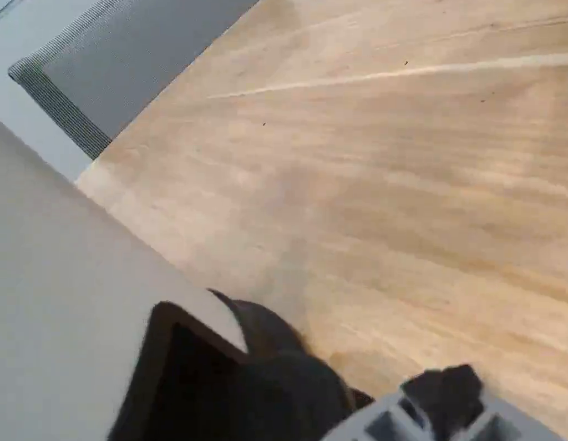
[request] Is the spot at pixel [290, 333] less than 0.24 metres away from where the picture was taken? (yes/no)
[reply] yes
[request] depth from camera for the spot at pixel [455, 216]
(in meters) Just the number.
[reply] 0.159
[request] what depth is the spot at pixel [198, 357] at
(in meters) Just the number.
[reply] 0.128
